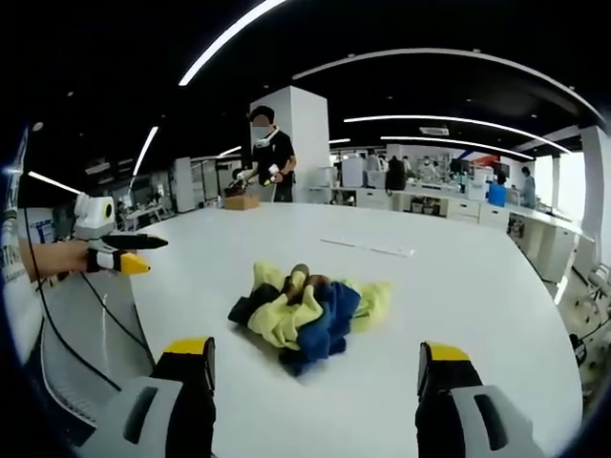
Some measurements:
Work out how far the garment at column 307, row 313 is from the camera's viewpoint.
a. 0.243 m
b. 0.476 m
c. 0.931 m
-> a
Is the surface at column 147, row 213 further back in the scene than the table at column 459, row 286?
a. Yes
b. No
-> a
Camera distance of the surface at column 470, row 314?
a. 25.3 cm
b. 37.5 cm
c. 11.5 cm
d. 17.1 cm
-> a
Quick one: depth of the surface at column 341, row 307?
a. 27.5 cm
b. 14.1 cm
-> a
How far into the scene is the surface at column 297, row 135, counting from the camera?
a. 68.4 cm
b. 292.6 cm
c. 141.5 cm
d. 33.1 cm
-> b
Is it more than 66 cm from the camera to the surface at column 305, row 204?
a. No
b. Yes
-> b
